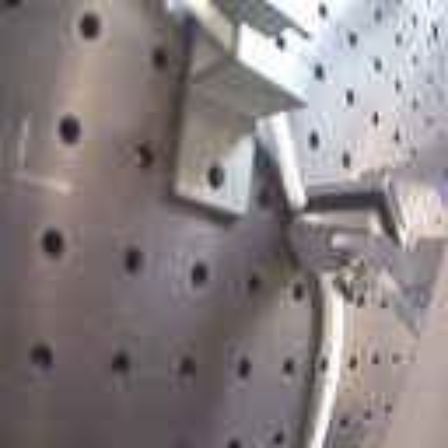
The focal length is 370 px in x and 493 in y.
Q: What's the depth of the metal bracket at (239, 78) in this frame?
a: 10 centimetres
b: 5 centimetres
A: a
